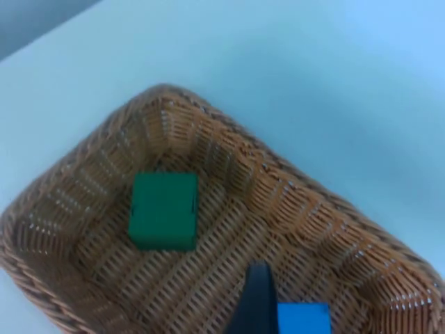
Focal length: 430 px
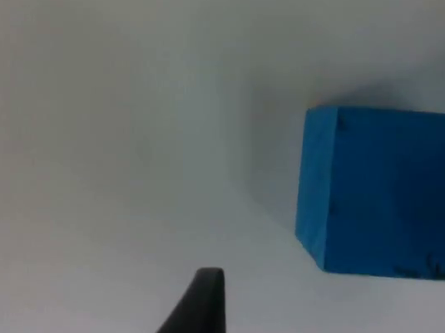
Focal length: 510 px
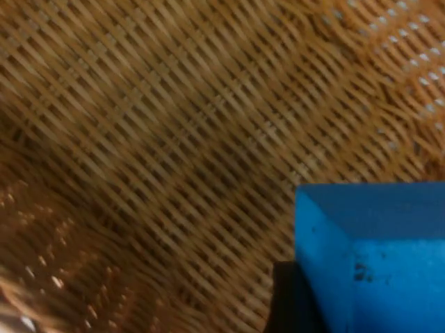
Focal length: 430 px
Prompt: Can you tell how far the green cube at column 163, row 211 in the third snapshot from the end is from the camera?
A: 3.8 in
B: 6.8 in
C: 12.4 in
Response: C

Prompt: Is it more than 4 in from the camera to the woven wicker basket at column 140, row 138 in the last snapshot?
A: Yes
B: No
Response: A

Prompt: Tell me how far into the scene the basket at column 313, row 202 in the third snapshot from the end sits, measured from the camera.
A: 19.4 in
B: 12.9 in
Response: B

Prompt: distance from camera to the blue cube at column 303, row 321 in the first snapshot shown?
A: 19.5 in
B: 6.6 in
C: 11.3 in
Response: C

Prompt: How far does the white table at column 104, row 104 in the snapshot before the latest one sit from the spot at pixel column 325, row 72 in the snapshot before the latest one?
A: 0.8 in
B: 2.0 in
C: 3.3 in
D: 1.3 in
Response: C

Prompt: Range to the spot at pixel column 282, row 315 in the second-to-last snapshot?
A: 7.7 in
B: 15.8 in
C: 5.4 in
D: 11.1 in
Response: A

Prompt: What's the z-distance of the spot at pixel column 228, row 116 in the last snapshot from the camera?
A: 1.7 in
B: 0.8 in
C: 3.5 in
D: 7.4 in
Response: D

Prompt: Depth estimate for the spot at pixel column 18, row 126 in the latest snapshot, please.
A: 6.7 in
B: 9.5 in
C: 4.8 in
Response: A

